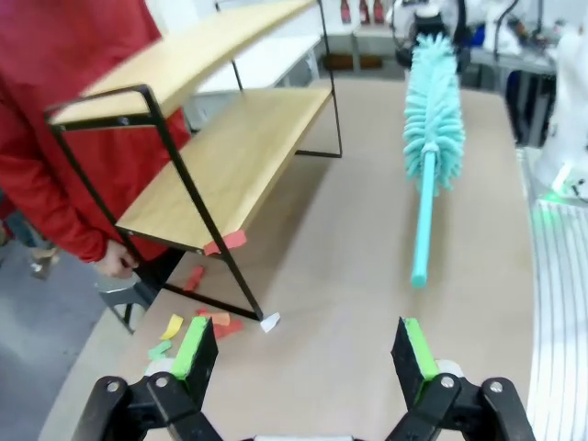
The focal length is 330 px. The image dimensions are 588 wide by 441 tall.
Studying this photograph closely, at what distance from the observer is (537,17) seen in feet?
5.383

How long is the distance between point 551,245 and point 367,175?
472 millimetres

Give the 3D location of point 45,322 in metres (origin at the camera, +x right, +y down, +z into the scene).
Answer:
(-1.699, 0.643, 1.722)

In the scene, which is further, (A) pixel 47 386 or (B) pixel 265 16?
(A) pixel 47 386

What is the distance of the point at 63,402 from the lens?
4.352 feet

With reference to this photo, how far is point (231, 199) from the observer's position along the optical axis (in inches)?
16.69

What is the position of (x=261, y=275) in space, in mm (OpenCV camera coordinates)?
(-60, 79, 537)

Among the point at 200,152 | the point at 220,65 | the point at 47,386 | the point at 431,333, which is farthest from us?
the point at 47,386

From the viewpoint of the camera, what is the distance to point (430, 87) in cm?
36.9

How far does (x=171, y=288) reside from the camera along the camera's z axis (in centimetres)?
54.3

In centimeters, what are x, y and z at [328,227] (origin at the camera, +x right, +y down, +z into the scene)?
(5.3, 0.2, 58.1)

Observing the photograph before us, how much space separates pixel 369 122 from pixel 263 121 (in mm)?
344

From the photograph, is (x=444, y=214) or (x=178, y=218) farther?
(x=444, y=214)

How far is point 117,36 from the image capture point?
1.661 ft

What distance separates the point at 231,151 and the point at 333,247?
22.7 cm

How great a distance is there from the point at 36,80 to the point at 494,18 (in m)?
1.994

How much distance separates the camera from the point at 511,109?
6.763 feet

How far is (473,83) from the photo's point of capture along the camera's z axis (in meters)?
2.487

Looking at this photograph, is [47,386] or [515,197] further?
[47,386]

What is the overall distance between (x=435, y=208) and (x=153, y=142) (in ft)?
1.906

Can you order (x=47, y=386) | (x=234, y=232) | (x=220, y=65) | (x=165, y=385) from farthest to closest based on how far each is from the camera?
(x=47, y=386) > (x=234, y=232) > (x=220, y=65) > (x=165, y=385)

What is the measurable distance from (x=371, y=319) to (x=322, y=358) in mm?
89

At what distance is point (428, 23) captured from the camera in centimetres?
45.1
